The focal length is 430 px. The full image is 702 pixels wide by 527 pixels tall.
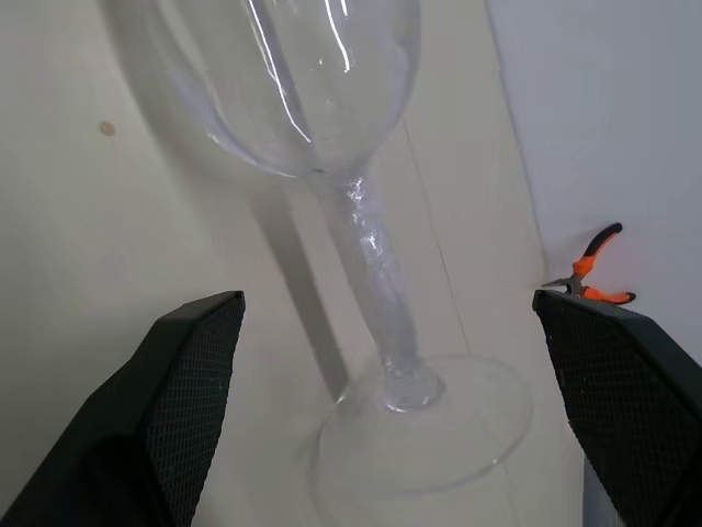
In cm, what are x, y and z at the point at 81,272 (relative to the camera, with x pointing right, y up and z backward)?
(-6.1, -0.2, -10.1)

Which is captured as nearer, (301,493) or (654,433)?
(654,433)

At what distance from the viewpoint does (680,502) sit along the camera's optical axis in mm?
62

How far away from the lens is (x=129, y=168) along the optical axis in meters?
0.116

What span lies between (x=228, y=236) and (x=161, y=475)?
0.293 ft

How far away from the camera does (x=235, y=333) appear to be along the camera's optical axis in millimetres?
96

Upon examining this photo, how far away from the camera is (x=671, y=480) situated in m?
0.062

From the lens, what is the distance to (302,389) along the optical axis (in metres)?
0.162

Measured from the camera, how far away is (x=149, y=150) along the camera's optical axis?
12.1 cm

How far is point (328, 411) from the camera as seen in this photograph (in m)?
0.173

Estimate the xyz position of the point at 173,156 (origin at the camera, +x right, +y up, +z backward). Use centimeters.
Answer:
(-5.0, 3.2, -12.7)

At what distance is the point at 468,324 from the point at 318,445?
200 millimetres

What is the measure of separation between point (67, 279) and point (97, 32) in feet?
0.218

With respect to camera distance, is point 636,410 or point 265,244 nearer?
point 636,410

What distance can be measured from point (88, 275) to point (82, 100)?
0.044 metres

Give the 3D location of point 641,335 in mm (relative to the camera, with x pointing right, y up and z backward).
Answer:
(48, -11, -70)

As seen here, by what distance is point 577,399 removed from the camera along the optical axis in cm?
8.4

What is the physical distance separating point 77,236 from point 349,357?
0.117 metres

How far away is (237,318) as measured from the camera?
9.7 cm

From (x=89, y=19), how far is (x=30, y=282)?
2.79 inches

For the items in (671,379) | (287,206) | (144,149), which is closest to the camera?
(671,379)

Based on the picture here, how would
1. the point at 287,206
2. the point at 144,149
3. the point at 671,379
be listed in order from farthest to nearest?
the point at 287,206, the point at 144,149, the point at 671,379
